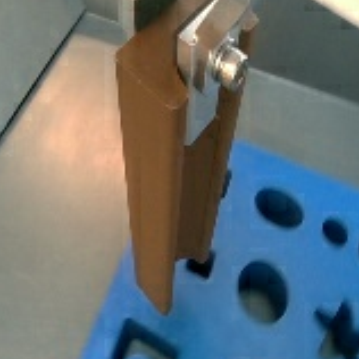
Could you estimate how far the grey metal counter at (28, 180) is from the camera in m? 0.418 m
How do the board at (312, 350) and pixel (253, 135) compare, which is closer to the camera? the board at (312, 350)
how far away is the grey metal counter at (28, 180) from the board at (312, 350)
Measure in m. 0.332 m
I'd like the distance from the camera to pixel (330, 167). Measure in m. 0.424 m
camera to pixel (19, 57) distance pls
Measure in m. 0.473 m
